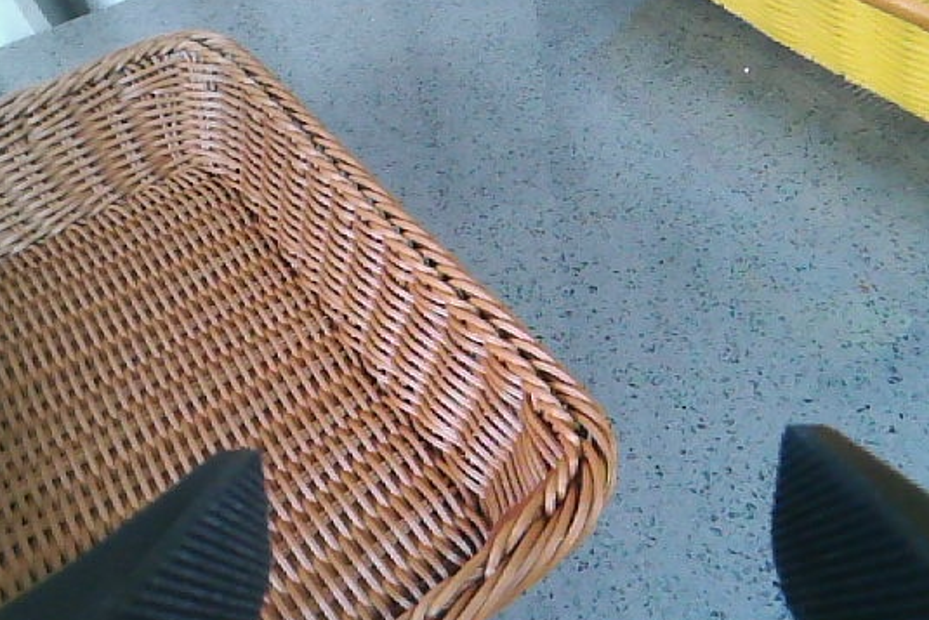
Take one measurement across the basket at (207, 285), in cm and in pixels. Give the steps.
Actual span ≈ 18.3 cm
Edges: (11, 597), (400, 208)
Span in the image = √((400 − 11)² + (597 − 208)²) = 550 px
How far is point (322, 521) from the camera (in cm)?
28.9
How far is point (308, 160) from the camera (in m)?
0.352
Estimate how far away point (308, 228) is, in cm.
36.2
